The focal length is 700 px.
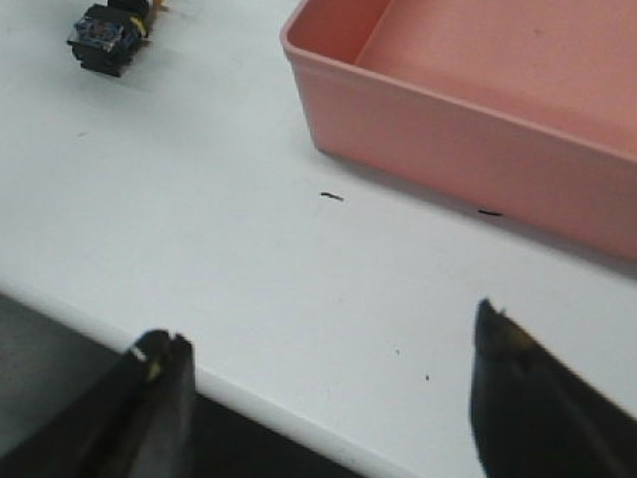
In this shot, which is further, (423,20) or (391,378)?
(423,20)

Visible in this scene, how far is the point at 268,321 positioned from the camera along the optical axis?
401mm

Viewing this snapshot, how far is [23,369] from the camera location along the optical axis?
1194 mm

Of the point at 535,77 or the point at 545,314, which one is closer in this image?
the point at 545,314

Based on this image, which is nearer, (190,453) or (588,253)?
(190,453)

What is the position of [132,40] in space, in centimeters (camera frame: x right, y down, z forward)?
(-13.3, -14.2, 49.0)

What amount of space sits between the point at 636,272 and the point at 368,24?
0.238 metres

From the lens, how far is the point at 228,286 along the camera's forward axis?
1.355 ft

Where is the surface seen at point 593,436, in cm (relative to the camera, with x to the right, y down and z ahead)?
(3.0, 2.1, 7.9)

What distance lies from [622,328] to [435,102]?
0.163 m

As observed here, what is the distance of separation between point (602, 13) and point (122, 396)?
500 mm

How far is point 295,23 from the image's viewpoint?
0.377 m

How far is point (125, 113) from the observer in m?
0.479

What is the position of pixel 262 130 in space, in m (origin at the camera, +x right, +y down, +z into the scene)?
(-0.038, -0.073, 0.467)

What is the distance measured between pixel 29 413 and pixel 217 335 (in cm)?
89.3

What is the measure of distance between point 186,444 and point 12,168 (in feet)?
1.315

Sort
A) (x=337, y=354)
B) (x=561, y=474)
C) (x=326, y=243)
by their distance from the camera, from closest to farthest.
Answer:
(x=561, y=474) < (x=337, y=354) < (x=326, y=243)

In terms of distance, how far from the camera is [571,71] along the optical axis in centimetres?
47.2

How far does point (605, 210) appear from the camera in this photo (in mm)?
369

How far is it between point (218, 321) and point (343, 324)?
0.071 m

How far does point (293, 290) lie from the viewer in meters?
0.410

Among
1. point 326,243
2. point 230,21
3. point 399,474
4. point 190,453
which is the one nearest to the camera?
point 190,453

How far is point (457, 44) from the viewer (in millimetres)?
488
